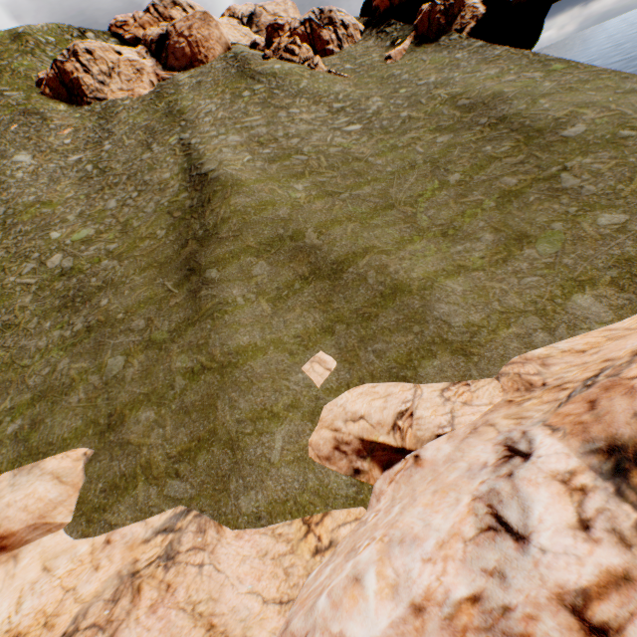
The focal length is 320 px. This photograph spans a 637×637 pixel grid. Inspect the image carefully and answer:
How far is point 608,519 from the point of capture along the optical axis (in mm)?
4973

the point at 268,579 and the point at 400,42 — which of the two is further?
the point at 400,42

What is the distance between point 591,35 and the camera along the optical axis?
23281 mm

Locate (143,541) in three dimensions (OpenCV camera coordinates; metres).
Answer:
(-5.50, 7.04, 10.03)

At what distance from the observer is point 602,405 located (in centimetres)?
633

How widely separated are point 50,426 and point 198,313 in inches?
335

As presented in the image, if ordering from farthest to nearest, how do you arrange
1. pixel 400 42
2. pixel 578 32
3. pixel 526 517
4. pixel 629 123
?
pixel 400 42
pixel 578 32
pixel 629 123
pixel 526 517

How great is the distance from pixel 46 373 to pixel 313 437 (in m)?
15.7

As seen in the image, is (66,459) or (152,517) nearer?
(152,517)

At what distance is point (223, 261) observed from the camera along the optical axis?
17797 mm

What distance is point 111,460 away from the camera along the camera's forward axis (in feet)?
42.2

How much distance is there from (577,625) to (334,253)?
48.0 ft

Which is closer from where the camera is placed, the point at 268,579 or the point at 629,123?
the point at 268,579

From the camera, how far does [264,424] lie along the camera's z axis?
11.8 m

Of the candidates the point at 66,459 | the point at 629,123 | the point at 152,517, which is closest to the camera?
the point at 152,517

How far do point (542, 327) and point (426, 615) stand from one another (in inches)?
398

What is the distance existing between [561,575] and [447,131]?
966 inches

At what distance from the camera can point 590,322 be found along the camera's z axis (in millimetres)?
10992

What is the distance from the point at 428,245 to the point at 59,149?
39624mm

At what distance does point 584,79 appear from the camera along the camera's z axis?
66.9 ft

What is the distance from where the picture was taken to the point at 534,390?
30.2 ft

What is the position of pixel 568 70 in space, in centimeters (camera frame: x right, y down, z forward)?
(1712, -1698, 2178)

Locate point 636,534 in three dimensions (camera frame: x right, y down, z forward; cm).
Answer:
(469, 319, 470)
